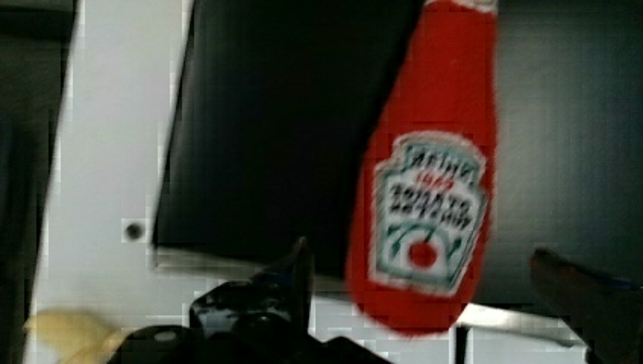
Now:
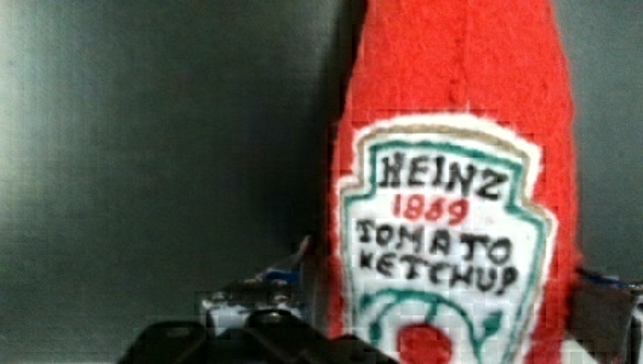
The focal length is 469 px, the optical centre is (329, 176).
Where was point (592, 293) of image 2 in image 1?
on the gripper
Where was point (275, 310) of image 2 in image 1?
on the gripper
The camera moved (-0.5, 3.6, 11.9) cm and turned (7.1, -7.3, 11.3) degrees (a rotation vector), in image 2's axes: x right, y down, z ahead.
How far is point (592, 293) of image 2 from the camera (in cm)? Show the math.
Match in image 1: it moves with the camera, so can't triangulate
Depth by eye ≈ 13.3 cm
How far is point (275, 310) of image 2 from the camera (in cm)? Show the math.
Match in image 1: it moves with the camera, so can't triangulate
Depth by eye ≈ 10.7 cm
